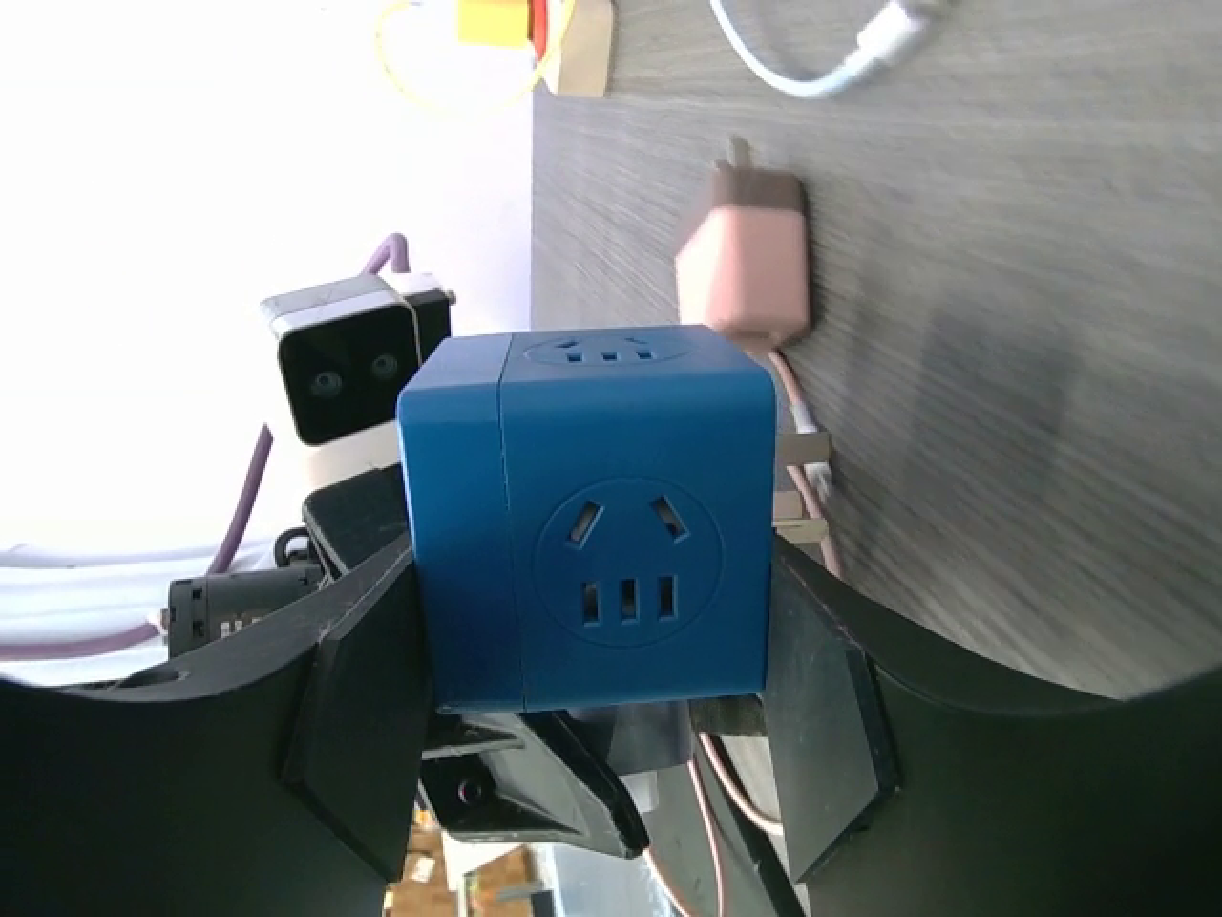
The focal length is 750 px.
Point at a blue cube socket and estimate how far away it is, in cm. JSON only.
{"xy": [587, 469], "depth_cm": 11.4}
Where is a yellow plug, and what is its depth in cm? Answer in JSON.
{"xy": [510, 29], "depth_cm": 43.3}
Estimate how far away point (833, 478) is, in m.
0.204
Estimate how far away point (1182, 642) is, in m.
0.110
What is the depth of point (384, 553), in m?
0.128
